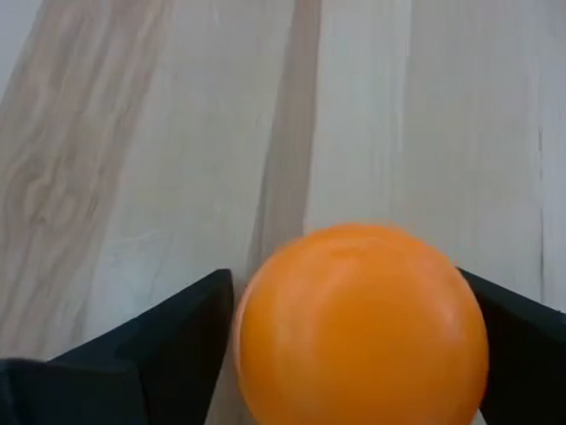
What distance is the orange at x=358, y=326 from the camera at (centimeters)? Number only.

7

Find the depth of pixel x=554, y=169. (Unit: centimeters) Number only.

13

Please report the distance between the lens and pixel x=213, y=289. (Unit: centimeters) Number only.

9

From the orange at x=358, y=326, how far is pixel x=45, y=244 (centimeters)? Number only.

10

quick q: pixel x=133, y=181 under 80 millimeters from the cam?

no

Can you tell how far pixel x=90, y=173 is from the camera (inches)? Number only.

5

